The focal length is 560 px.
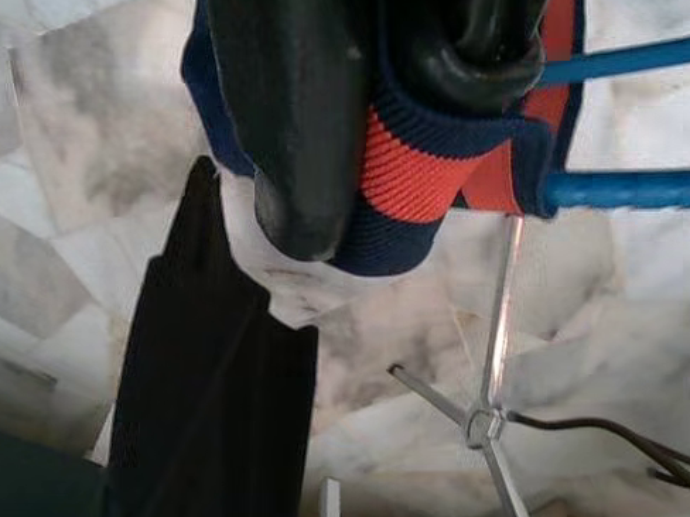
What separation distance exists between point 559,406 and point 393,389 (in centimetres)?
37.1

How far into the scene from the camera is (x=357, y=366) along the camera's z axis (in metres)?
1.17

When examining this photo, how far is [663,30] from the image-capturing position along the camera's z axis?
80.4cm

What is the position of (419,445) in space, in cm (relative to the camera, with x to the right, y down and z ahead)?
(17.4, 44.2, 133.6)

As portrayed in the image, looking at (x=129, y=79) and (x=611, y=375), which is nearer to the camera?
(x=129, y=79)

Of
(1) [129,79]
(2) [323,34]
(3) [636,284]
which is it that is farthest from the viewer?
(3) [636,284]

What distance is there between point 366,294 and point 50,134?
597 mm

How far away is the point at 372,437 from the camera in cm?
131.2

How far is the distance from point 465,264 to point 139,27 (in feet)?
2.13

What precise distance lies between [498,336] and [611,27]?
47.0cm

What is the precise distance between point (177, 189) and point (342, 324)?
40.3 cm

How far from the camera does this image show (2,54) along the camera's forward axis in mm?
808

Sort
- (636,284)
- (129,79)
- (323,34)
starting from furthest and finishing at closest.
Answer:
(636,284) → (129,79) → (323,34)

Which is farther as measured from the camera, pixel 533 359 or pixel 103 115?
pixel 533 359

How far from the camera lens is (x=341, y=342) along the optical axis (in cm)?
113.1

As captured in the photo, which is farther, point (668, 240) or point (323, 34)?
point (668, 240)

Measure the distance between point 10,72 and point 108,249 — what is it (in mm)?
324

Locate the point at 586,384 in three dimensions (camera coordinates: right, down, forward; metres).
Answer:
(0.511, 0.269, 1.215)

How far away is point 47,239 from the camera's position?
3.245ft

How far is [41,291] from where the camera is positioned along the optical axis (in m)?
1.06

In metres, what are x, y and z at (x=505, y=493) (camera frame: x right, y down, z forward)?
(0.231, 0.339, 0.815)

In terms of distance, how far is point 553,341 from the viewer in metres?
1.14

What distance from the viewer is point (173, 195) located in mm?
935
